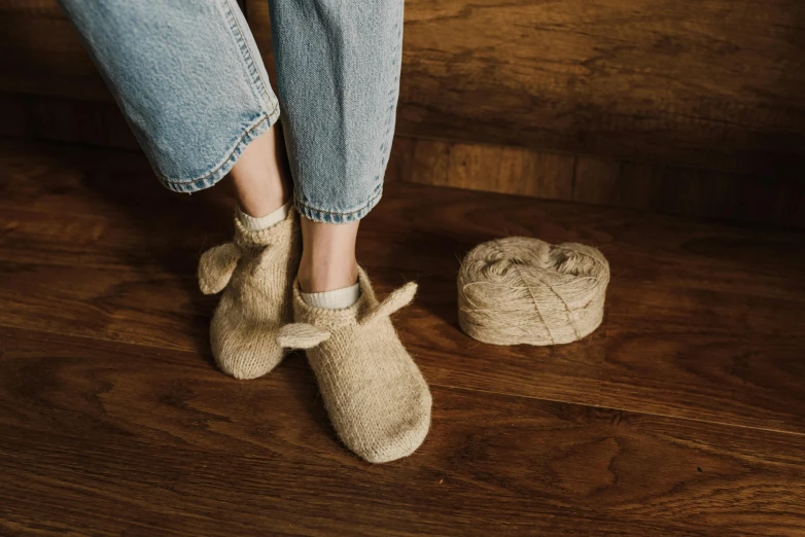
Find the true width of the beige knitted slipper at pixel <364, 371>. 0.09 meters
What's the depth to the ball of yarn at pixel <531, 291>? 1.33 meters
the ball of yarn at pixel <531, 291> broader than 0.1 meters yep
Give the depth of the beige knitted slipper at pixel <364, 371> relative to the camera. 1.26 meters
